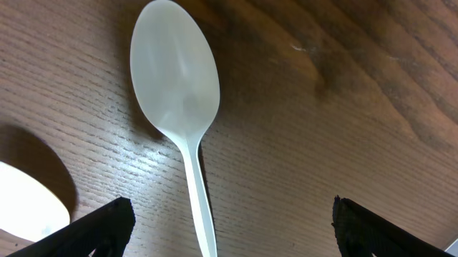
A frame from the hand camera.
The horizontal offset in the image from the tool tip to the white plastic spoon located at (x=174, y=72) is 2.4 cm to the left.
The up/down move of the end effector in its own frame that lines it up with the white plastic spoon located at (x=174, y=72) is 4.9 cm up.
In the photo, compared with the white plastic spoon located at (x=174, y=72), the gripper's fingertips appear lower.
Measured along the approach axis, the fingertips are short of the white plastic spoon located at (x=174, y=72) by 3.4 cm.
